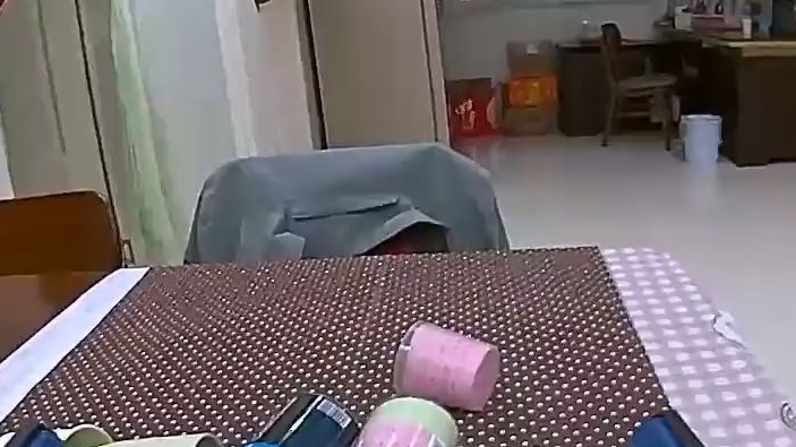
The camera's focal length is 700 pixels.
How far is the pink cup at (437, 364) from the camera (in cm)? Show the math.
Actual size ≈ 8.0 cm
Edge pixels: (398, 353), (495, 381)
Apparent size = √((495 − 398)² + (381 − 353)²) = 101 px
Depth = focal length × actual size ÷ apparent size = 700 × 8.0 ÷ 101 = 55.4 cm
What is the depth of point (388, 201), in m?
1.12
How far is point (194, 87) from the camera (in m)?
2.52
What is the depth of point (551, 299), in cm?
71.6
